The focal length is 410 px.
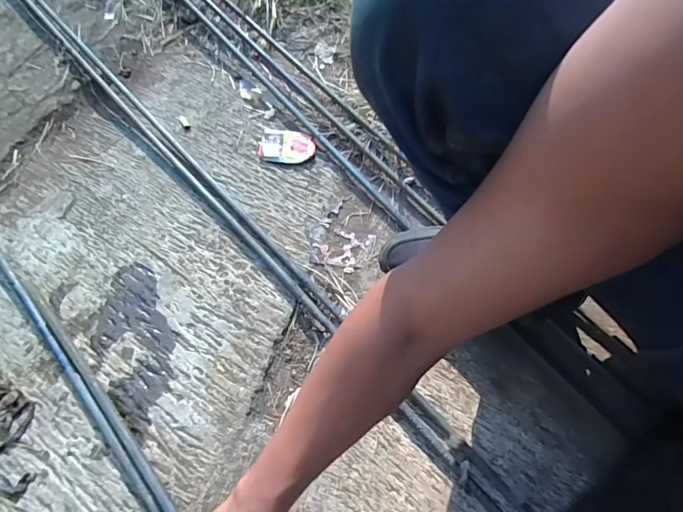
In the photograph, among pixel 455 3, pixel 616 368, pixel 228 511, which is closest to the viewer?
pixel 455 3

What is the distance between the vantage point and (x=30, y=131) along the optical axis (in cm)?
71.1

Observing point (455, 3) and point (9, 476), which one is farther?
point (9, 476)

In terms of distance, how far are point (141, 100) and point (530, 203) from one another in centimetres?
75.1

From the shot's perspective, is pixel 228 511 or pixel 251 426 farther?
pixel 251 426

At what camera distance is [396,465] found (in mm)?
490

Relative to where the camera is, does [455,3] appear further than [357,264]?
No

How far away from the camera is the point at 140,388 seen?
0.51m

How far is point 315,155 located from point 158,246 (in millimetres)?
285

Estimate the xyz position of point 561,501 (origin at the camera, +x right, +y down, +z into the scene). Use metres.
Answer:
(0.260, 0.289, 0.478)

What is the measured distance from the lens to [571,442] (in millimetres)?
506

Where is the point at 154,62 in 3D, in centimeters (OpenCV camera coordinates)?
(-36.2, -37.5, 78.5)

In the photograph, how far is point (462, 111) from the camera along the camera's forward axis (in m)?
0.20

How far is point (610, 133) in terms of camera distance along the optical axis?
15.2cm

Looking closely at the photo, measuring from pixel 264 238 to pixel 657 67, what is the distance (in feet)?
1.73

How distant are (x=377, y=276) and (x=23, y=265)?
512 mm

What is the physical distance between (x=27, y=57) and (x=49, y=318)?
563mm

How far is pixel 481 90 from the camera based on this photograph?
0.19 metres

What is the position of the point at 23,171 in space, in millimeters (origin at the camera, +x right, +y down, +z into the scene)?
(-531, -141, 677)

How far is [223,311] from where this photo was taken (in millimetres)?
563

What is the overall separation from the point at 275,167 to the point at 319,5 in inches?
16.02

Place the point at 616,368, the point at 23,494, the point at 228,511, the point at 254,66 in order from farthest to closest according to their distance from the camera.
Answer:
the point at 254,66
the point at 616,368
the point at 23,494
the point at 228,511

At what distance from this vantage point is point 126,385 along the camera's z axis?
0.51 m
